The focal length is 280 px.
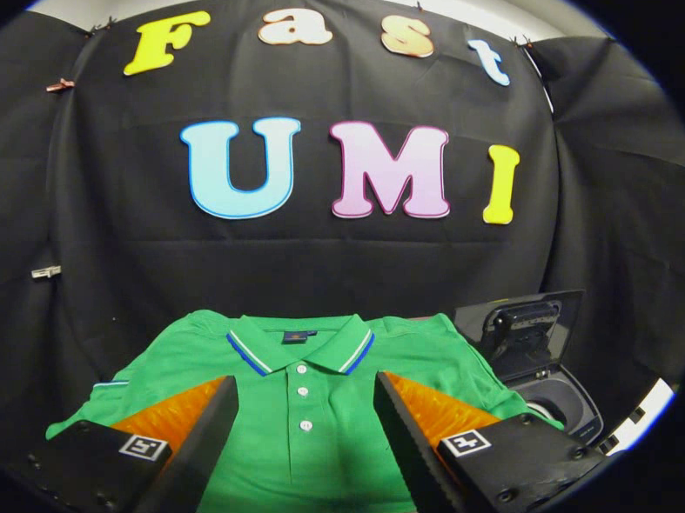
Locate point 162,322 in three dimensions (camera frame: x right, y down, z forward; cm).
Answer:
(-55.0, 23.6, 73.3)

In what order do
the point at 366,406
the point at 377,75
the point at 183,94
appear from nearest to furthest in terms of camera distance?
the point at 366,406 → the point at 183,94 → the point at 377,75

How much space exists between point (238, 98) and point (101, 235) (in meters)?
0.621

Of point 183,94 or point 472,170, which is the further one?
point 472,170

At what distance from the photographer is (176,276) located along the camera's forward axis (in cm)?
71.5

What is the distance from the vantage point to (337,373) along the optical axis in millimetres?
237

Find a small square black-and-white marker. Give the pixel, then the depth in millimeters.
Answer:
(144, 447), 50 millimeters

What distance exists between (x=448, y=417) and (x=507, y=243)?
0.986 metres

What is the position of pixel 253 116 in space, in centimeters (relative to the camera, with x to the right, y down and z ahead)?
(-23.0, -44.5, 66.9)

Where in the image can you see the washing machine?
(565, 408)

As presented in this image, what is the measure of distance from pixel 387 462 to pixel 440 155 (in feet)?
2.874

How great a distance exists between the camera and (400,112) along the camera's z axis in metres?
0.747

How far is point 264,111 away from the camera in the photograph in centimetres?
67.3

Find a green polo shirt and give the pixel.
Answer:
(299, 422)

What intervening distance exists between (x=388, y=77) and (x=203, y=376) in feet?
3.144

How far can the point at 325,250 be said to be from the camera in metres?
0.788

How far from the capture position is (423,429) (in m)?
0.083

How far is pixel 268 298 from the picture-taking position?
0.783 metres

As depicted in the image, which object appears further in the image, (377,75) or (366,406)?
(377,75)

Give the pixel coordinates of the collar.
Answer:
(299, 349)

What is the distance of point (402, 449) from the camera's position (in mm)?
84
